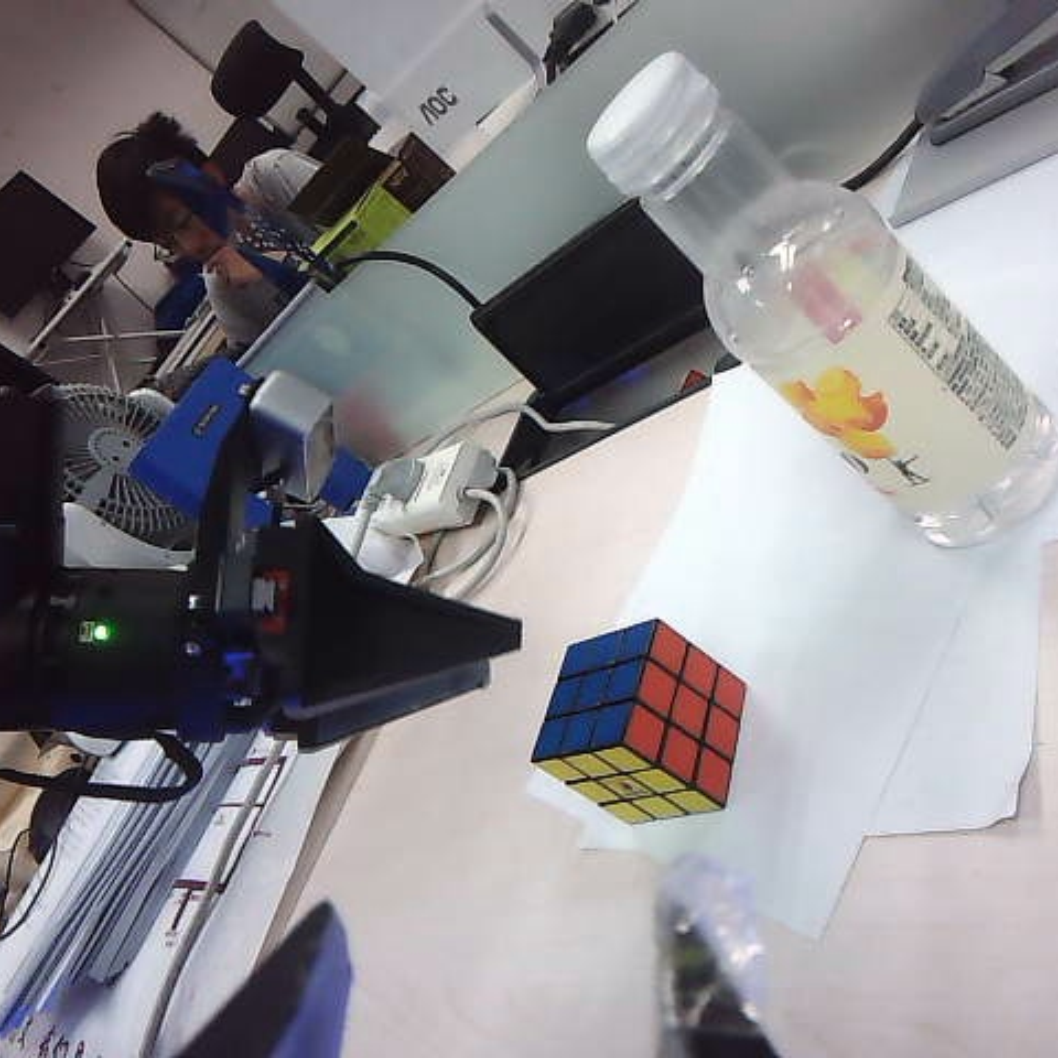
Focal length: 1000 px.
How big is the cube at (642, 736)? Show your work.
Actual size ≈ 8.2 cm
Endpoints: (617, 813), (677, 634)
Size in the image = √((677 − 617)² + (813 − 634)²) = 189 px
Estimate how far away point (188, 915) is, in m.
0.674
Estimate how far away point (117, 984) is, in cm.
70.4
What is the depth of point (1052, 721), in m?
0.312
